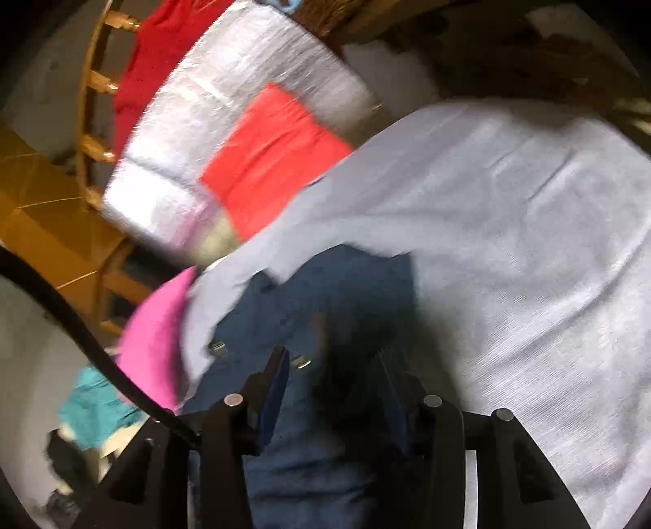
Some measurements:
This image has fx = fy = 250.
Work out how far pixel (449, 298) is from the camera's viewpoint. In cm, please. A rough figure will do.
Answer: Roughly 19 centimeters
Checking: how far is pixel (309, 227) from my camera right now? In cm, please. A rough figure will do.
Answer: Roughly 43 centimeters
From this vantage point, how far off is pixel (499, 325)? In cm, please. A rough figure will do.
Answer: Roughly 15 centimeters
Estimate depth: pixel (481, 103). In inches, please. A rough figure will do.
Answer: Roughly 11 inches
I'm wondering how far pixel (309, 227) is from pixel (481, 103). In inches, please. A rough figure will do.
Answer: Roughly 15 inches
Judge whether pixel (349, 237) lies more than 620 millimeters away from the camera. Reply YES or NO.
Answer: NO
